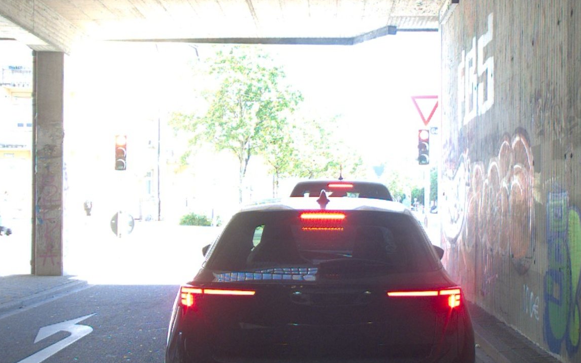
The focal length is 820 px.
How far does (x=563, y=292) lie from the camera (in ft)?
24.6

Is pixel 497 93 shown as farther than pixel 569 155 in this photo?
Yes

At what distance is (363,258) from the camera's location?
4.35m

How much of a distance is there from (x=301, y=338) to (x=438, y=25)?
13098mm

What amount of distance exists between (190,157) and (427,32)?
4362 cm

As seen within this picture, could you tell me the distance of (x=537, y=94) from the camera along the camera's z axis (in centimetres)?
852

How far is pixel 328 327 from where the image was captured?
4.20 metres

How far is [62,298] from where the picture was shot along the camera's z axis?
1299 centimetres

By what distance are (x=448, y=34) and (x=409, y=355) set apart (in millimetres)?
11371

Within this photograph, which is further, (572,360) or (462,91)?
(462,91)

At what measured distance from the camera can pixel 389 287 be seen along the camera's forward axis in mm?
4279

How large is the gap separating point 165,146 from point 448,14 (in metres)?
49.5

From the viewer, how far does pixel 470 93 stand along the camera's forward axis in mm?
12577

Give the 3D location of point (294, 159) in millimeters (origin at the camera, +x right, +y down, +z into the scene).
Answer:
(346, -1805, 71032)

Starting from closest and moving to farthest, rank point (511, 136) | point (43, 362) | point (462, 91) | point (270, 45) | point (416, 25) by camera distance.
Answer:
point (43, 362) < point (511, 136) < point (462, 91) < point (416, 25) < point (270, 45)

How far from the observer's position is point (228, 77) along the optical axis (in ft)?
175

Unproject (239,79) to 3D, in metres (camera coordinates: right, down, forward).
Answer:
(-3.24, -6.26, 53.57)

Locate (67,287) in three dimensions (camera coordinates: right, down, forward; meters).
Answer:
(-3.70, 1.69, 14.01)

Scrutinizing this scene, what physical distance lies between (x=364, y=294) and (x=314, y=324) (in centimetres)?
34

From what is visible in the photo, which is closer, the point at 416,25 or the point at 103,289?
the point at 103,289

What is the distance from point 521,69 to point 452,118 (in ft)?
16.4

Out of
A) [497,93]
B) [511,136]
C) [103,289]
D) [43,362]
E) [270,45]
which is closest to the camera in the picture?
[43,362]

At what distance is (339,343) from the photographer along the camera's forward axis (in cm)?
424
